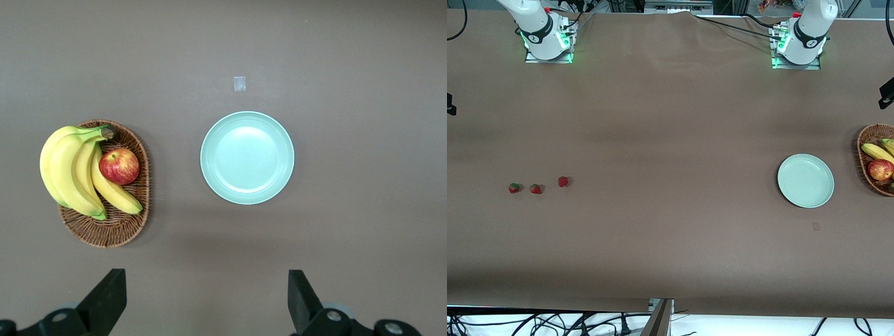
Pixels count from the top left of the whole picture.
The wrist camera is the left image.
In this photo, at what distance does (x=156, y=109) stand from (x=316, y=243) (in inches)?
18.25

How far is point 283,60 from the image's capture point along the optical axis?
58.3 cm

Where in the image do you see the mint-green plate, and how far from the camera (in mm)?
(247, 157), 598 mm

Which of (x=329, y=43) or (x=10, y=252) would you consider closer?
(x=329, y=43)

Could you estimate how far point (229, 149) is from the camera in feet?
1.96

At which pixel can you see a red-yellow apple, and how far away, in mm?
(119, 166), 550 mm

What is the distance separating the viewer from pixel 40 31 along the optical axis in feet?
1.98

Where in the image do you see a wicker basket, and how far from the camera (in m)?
[102, 233], 0.625 m

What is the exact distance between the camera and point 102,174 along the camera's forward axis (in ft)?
1.86

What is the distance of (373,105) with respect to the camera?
22.91 inches

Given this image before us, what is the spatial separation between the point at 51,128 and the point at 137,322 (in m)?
0.50

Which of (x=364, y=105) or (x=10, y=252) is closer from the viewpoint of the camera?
(x=364, y=105)

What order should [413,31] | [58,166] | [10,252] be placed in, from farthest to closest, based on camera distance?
[10,252]
[413,31]
[58,166]

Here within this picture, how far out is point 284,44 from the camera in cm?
58.0

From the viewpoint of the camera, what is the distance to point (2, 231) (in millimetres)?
649

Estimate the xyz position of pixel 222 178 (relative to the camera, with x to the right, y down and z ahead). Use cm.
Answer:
(-0.3, 2.3, 60.2)

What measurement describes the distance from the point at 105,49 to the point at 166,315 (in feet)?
2.05

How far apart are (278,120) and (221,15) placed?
0.832 ft

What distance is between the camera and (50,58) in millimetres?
606

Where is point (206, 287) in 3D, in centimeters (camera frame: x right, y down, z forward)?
(-4.1, 27.9, 63.6)
